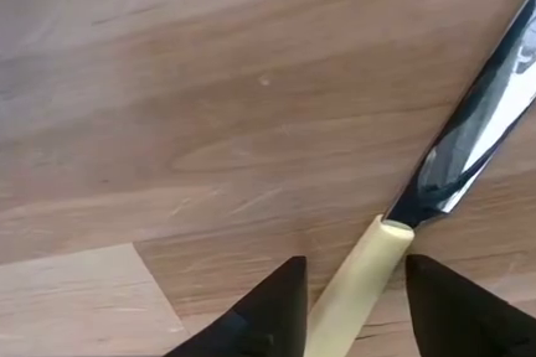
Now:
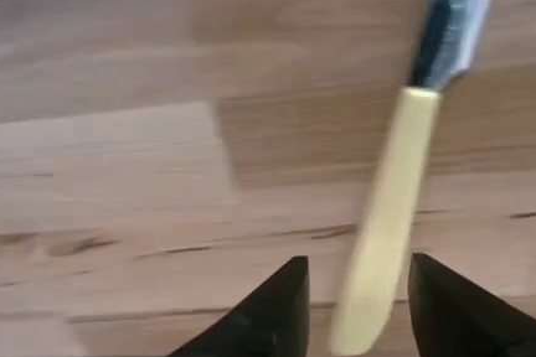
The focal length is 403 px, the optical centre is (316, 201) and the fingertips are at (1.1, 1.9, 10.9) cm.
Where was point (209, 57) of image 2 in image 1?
[116, 207]
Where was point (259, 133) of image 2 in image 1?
[189, 267]
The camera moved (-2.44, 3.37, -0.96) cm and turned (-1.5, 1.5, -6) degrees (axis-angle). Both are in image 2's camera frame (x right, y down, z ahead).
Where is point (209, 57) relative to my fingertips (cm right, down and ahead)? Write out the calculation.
In image 1: (116, 207)
Lens distortion: small
With the camera's turn undone = (116, 207) rotated by (1.5, -1.5, 6) degrees = (104, 175)
Disparity in y = 175 - 57 = 118 px
Pixels from centre = 175 - 201 = -26 px
Depth = (focal length * move down - pixels from centre * move ahead) / disparity = (403 * 3.37 - (-26) * (-0.96)) / 118 = (1358.11 - 24.96) / 118 = 1333.15 / 118 = 11.3 cm
Right of the camera = (x - centre x) * depth / focal length = (209 - 316) * 11.3 / 403 = -3.0 cm
Down from the camera = (y - centre y) * depth / focal length = (57 - 201) * 11.3 / 403 = -4.0 cm
Offset = (right, down, depth) - fingertips = (-3.0, -4.0, 11.3) - (1.1, 1.9, 10.9) = (-4.1, -5.9, 0.4) cm
Between the fingers? no
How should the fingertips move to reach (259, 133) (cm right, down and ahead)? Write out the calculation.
In image 1: (189, 267)
Lens distortion: small
With the camera's turn undone = (189, 267) rotated by (1.5, -1.5, 6) degrees = (172, 243)
Disparity in y = 243 - 133 = 110 px
Pixels from centre = 243 - 201 = 42 px
Depth = (focal length * move down - pixels from centre * move ahead) / disparity = (403 * 3.37 - 42 * (-0.96)) / 110 = (1358.11 - (-40.32)) / 110 = 1398.43 / 110 = 12.7 cm
Right of the camera = (x - centre x) * depth / focal length = (259 - 316) * 12.7 / 403 = -1.8 cm
Down from the camera = (y - centre y) * depth / focal length = (133 - 201) * 12.7 / 403 = -2.1 cm
Offset = (right, down, depth) - fingertips = (-1.8, -2.1, 12.7) - (1.1, 1.9, 10.9) = (-2.9, -4.0, 1.8) cm
Between the fingers? no
